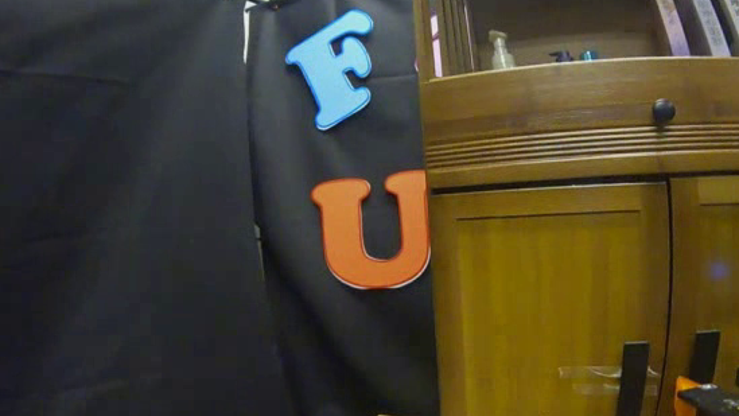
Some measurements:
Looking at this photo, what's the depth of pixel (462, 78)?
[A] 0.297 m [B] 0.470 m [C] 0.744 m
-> B
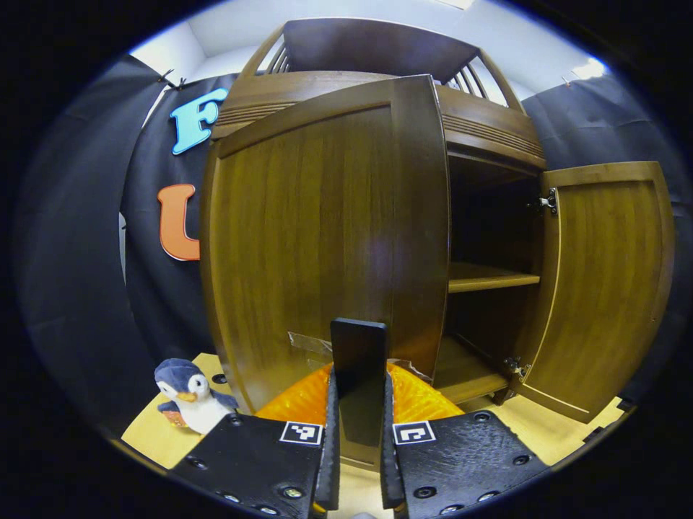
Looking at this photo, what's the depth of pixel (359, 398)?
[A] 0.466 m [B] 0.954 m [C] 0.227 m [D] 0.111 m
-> D
